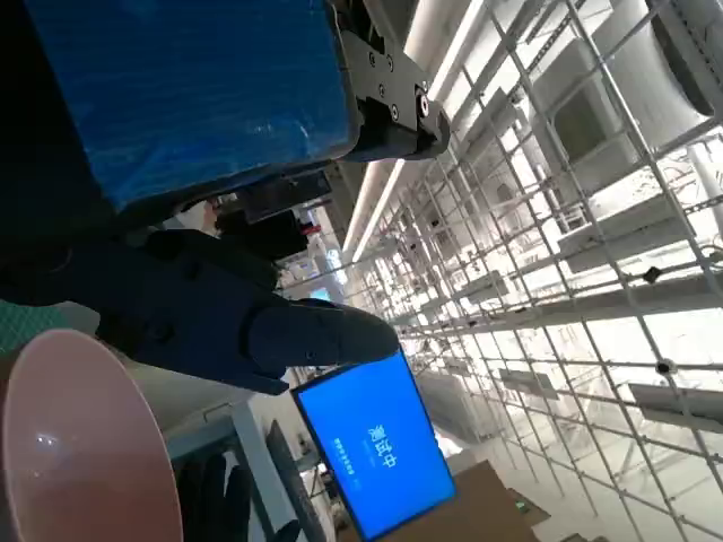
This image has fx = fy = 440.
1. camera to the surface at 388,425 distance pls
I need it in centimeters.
122.1 cm
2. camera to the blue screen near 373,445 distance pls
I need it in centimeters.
120.6 cm
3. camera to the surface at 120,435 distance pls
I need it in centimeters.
35.3 cm
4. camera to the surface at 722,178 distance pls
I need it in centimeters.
249.5 cm
